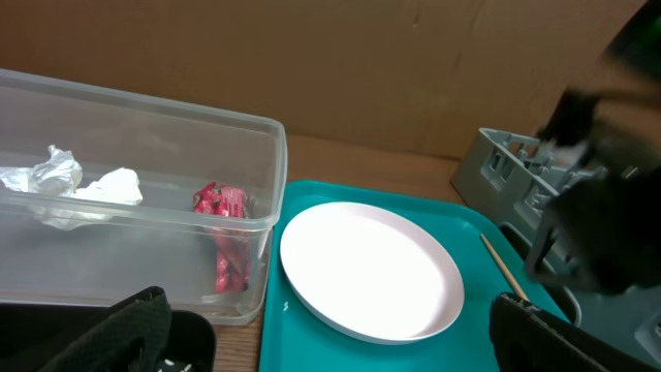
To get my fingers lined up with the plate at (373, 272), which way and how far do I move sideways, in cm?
4.3cm to the right to line up with the plate at (373, 272).

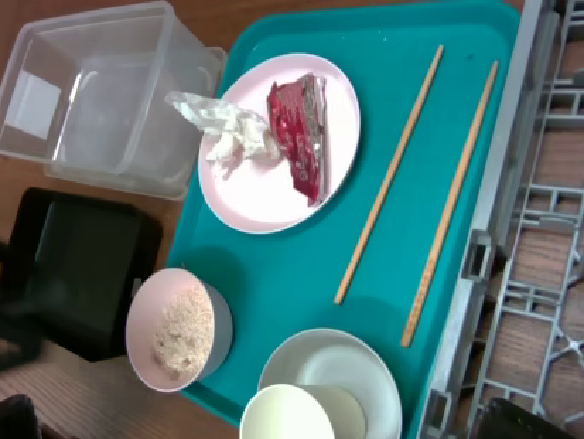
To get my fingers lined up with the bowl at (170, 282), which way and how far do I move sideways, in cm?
9.2cm to the left to line up with the bowl at (170, 282).

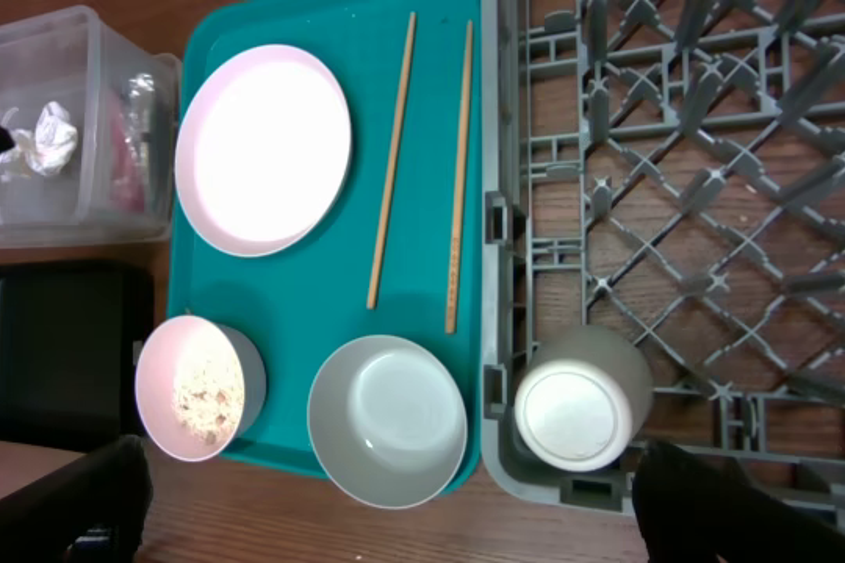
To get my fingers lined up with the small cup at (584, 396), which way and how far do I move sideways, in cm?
9.1cm to the right to line up with the small cup at (584, 396).

